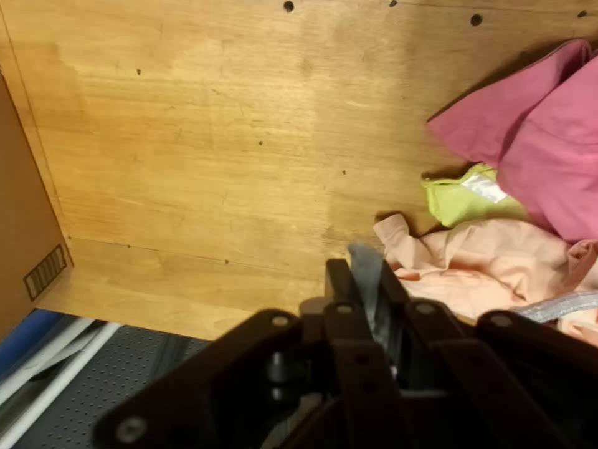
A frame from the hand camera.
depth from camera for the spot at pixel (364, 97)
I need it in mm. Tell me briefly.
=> Measured from the camera, the spot at pixel (364, 97) is 441 millimeters away.
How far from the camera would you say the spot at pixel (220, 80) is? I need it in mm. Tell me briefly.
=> The distance between the lens and the spot at pixel (220, 80) is 456 millimeters.
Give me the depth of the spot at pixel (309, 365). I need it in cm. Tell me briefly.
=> The camera is separated from the spot at pixel (309, 365) by 12.2 centimeters.
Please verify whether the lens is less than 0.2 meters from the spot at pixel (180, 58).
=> Nope
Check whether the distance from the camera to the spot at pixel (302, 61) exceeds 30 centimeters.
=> Yep
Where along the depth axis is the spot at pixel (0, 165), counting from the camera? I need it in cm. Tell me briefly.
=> Relative to the camera, the spot at pixel (0, 165) sits at a depth of 49.3 centimeters.
